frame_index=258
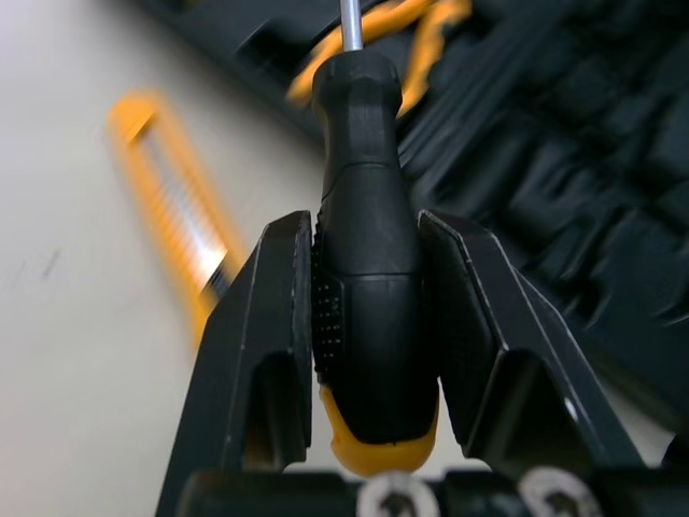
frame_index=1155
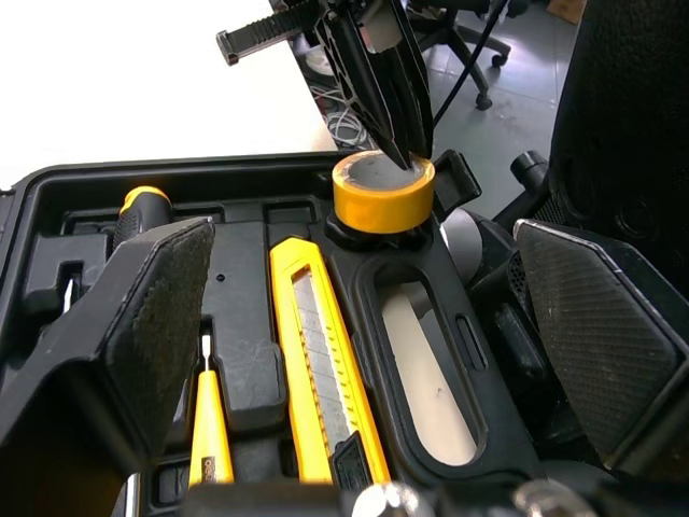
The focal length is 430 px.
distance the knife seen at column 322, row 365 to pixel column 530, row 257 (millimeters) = 104
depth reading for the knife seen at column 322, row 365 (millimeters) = 174
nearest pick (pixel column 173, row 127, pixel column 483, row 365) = pixel column 483, row 365
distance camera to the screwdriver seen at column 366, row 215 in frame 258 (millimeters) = 82
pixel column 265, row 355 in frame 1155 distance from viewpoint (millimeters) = 170
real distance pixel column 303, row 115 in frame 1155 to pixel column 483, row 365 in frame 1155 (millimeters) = 222
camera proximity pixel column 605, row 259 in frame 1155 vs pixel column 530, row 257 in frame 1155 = pixel column 605, row 259 in frame 1155
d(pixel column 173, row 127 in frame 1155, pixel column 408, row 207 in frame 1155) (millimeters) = 181
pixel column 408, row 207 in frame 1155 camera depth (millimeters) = 208
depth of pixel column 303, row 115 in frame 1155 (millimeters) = 315
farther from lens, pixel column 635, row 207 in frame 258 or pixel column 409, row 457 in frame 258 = pixel column 635, row 207 in frame 258
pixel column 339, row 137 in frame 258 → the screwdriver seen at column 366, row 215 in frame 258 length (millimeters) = 25
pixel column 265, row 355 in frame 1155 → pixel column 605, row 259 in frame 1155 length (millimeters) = 131
